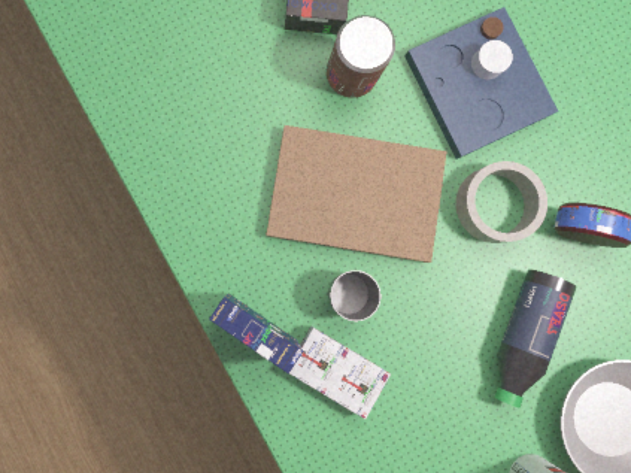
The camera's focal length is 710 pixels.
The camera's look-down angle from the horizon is 84°.
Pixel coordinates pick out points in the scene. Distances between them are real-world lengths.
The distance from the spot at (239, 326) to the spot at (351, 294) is 18.7cm.
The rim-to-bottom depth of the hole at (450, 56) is 0.5cm.
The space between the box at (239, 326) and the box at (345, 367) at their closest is 0.7cm.
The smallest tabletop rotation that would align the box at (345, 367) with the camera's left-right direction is 30°.
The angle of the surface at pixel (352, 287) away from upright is 89°.
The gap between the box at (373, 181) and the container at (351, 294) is 2.7cm.
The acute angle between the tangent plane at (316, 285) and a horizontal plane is 0°.
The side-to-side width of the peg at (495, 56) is 4.0cm.
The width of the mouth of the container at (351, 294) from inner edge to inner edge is 5.5cm.
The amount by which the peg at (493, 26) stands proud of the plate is 1.0cm.
